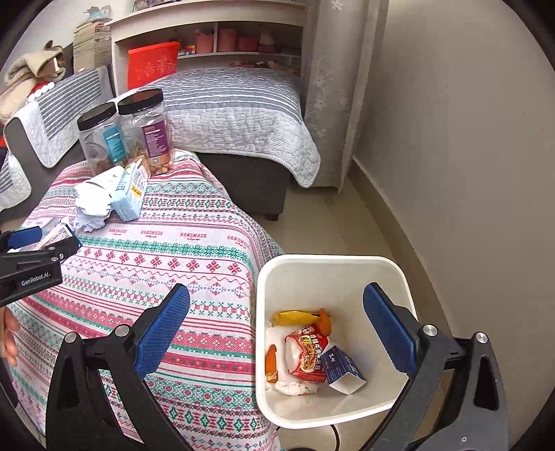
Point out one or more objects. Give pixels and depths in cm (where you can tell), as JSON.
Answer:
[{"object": "dark blue box", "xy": [342, 368], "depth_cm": 30.5}, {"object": "yellow wrapper", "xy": [295, 316], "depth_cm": 42.1}, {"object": "red box", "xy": [153, 66], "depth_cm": 54.4}, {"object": "wall", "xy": [468, 139]}, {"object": "orange peel", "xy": [271, 357], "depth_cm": 40.2}, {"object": "striped grey quilt", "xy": [236, 104], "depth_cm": 39.6}]

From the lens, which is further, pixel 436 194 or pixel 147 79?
pixel 147 79

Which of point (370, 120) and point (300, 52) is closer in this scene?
point (370, 120)

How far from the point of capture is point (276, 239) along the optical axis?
0.643m

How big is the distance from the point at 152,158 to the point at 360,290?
1.508 feet

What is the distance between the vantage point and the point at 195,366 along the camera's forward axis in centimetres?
18.3

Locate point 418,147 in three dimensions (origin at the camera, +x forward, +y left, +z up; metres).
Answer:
(0.503, -0.418, 0.235)

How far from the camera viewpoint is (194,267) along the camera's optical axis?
264mm

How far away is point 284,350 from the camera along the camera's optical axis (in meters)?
0.417

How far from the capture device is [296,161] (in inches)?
16.89

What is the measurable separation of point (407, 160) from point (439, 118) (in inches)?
7.44

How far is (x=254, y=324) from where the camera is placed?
0.800 feet

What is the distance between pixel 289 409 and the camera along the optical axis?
31.1 centimetres

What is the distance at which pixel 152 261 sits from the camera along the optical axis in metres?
0.260

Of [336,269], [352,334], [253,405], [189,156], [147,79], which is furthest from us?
[147,79]

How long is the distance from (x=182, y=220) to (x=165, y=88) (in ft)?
1.342

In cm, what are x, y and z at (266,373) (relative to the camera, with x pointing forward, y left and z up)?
(38.0, 2.3, -31.5)

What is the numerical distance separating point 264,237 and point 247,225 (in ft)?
0.236
